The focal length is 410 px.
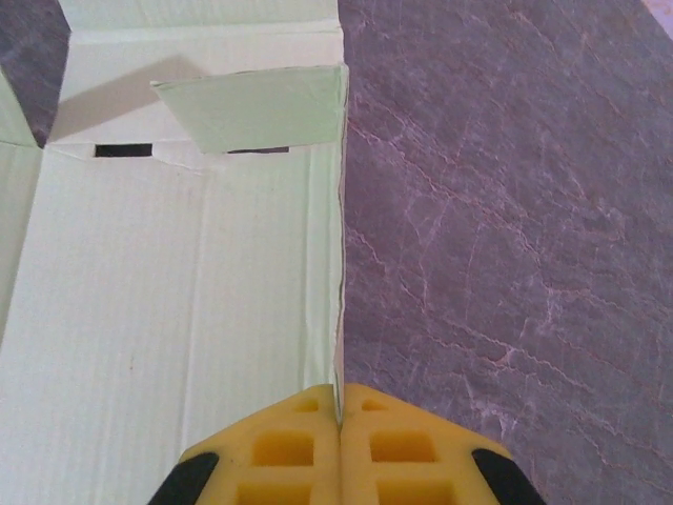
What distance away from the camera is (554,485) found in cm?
18.7

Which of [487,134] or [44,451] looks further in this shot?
[487,134]

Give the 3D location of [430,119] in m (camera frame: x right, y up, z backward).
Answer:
(0.046, 0.067, -0.211)

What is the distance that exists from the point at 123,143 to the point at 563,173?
0.233m

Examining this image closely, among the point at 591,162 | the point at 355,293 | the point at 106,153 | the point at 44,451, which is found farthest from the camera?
the point at 591,162

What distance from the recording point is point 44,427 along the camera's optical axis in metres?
0.114

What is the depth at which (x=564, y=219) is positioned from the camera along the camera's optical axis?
0.771 feet

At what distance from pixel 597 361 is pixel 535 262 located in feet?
0.207

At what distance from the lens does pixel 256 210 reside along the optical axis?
0.139 m

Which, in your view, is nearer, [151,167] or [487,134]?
[151,167]

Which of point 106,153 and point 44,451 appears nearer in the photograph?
point 44,451

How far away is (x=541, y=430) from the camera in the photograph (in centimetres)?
19.2

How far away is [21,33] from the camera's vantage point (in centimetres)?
14.3

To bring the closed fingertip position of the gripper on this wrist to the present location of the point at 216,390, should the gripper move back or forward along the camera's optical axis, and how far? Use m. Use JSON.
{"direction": "forward", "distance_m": 0.029}

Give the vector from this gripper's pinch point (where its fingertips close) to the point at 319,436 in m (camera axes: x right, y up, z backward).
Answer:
(-0.004, 0.003, 0.024)

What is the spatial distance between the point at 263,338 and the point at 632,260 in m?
0.240

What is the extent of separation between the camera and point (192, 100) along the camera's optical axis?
123mm

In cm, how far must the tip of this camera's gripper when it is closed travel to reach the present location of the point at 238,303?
5.2

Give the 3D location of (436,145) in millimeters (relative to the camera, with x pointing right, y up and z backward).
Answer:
(49, 53, -209)

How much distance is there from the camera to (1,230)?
12.5 cm

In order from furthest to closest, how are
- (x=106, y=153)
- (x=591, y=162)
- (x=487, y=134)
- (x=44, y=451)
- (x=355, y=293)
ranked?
1. (x=591, y=162)
2. (x=487, y=134)
3. (x=355, y=293)
4. (x=106, y=153)
5. (x=44, y=451)

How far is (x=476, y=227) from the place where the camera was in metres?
0.206

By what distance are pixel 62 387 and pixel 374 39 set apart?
0.653 feet

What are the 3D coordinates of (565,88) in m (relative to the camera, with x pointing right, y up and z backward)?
(0.147, 0.105, -0.267)

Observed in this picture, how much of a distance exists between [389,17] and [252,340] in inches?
7.27

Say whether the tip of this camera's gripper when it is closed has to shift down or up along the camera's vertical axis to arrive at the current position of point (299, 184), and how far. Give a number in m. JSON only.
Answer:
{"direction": "up", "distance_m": 0.057}

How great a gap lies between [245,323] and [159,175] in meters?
0.058
